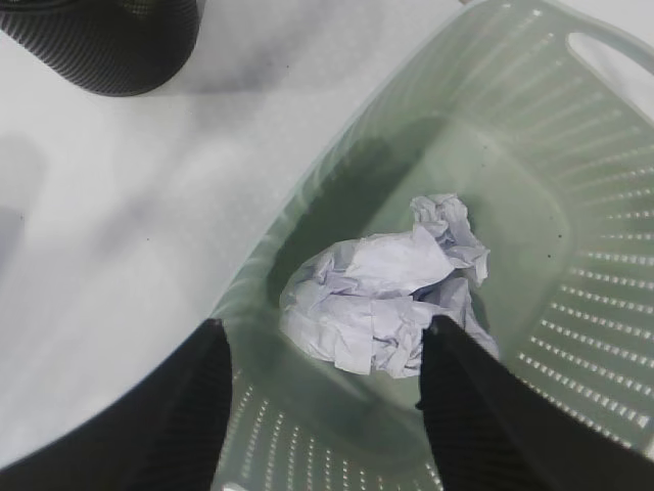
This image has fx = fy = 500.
Operator: To grab the basket at (572, 247), do I steer left or right?
1) right 2) left
Robot: 1
Operator: How much more must the gripper move forward for its fingers to be level with the basket at (572, 247)?
1) 237 mm 2) 50 mm 3) 141 mm 4) 84 mm
Robot: 3
